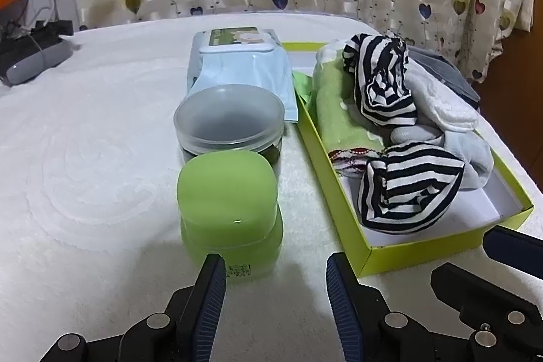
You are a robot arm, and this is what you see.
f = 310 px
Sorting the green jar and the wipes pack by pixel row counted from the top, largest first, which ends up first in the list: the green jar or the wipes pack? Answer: the green jar
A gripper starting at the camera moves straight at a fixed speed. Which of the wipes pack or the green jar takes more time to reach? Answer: the wipes pack
